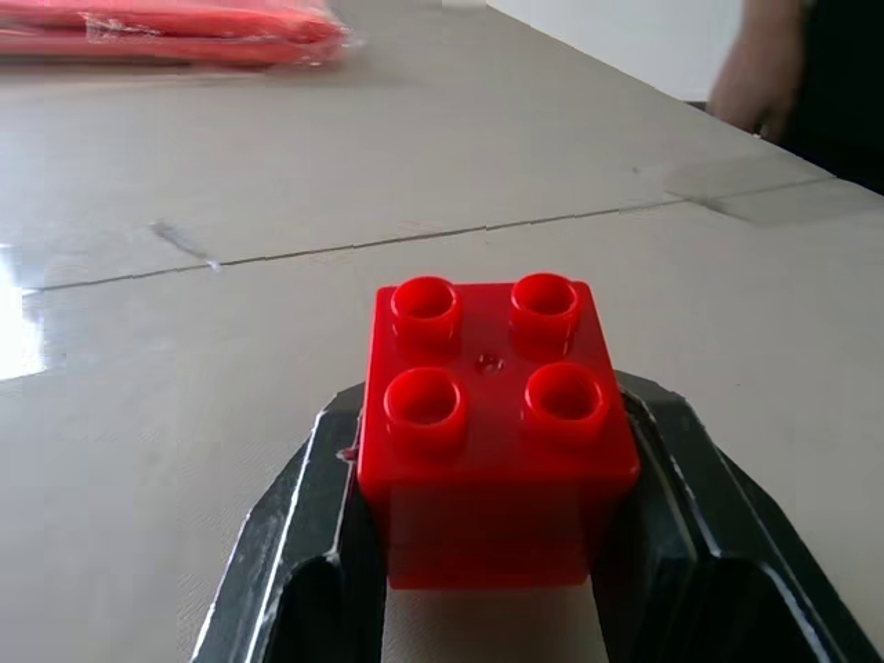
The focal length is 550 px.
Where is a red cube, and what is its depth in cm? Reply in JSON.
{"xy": [499, 459], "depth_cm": 6.1}
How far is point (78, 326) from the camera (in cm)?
14.0
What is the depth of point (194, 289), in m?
0.16
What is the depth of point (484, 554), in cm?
7.4
